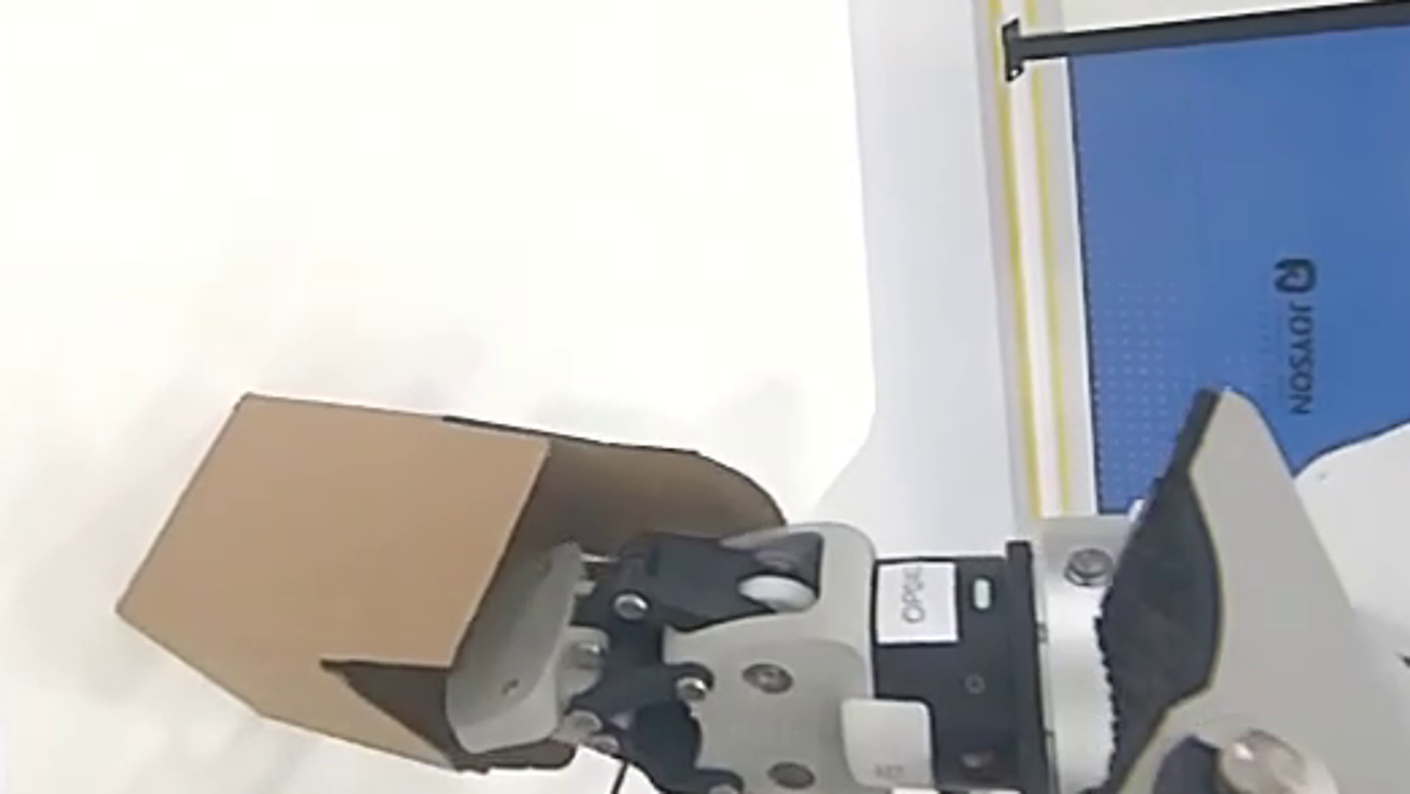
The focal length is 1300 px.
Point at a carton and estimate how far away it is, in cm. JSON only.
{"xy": [330, 579], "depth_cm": 33.8}
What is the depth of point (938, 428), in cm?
292.3
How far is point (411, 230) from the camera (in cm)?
47.7
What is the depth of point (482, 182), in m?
0.512
